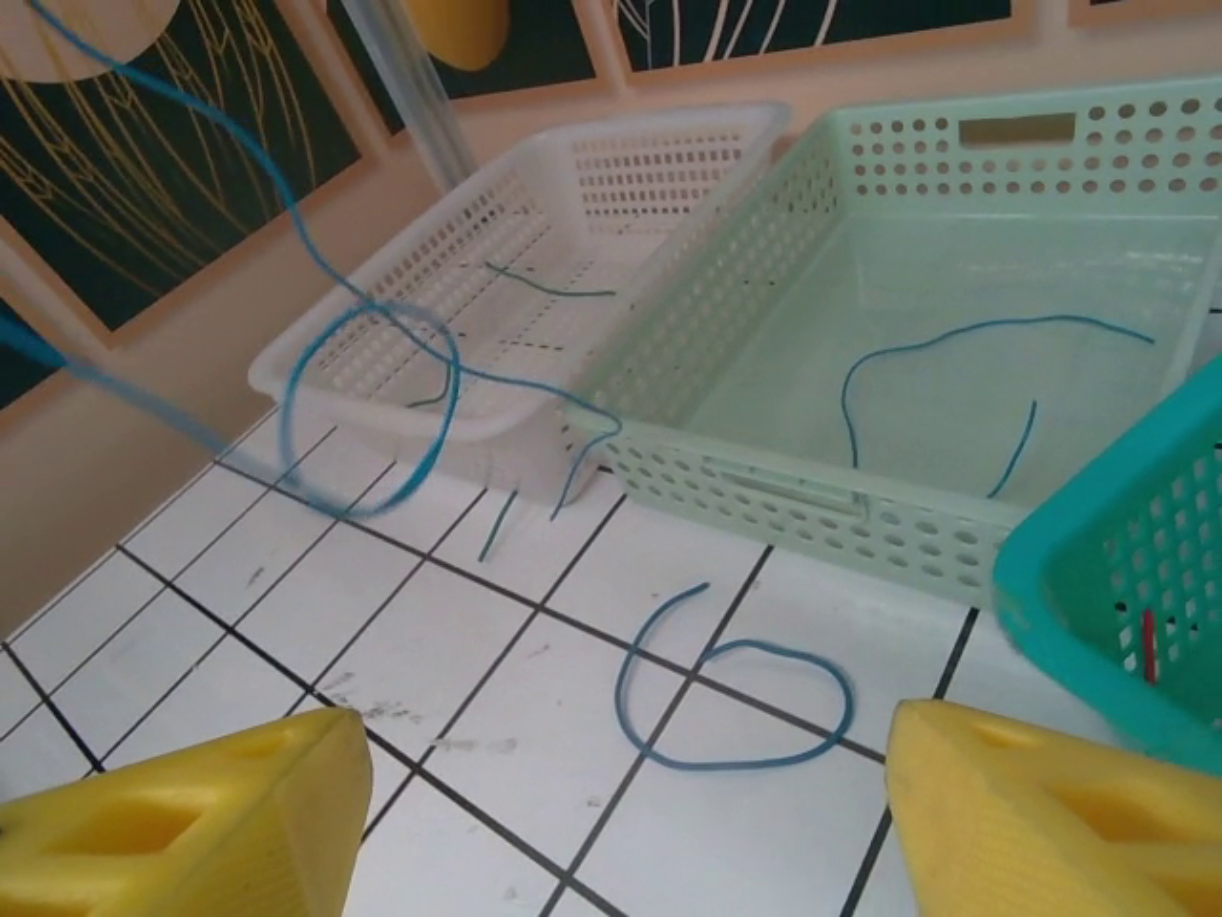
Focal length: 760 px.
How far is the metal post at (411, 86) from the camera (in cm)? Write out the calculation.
True size ≈ 5.3 cm
Opposite edges: (391, 97), (436, 74)
Size in pixels = √((436 − 391)² + (97 − 74)²) = 51 px
Distance from the camera = focal length × true size / size in pixels = 760 × 5.3 / 51 = 79.0 cm
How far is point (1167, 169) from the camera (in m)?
0.433
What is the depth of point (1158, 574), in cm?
24.3
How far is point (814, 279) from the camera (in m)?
0.531
